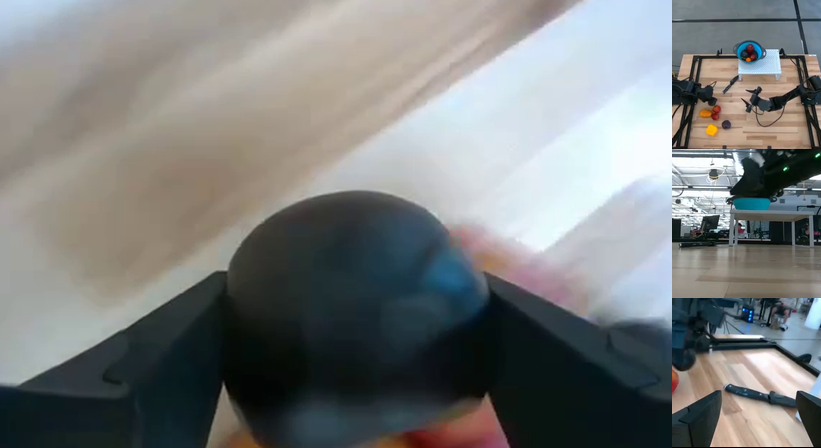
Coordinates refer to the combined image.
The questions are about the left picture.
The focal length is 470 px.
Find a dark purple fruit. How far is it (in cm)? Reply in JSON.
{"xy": [354, 314], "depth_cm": 8.0}
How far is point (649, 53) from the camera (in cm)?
19.9
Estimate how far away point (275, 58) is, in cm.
14.0
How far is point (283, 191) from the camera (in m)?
0.153
